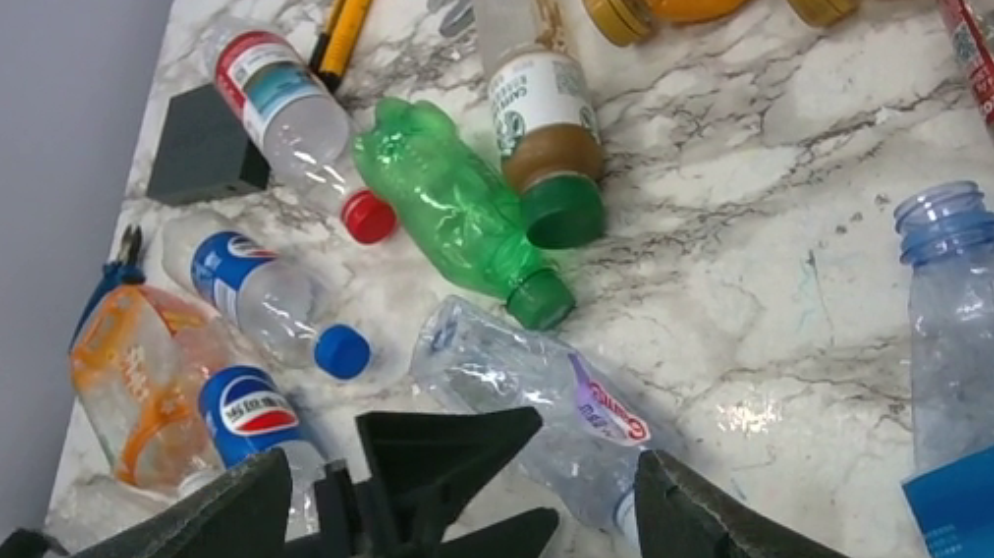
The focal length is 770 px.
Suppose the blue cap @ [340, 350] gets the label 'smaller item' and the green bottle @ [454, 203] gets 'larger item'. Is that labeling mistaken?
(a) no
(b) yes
(a)
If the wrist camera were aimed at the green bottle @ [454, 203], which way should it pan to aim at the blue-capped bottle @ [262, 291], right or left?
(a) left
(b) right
(a)
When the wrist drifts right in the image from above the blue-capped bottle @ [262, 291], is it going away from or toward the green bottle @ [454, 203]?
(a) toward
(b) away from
(a)
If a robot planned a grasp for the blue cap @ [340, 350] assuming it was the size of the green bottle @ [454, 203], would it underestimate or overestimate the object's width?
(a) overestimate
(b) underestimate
(a)
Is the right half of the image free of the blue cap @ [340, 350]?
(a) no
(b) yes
(b)
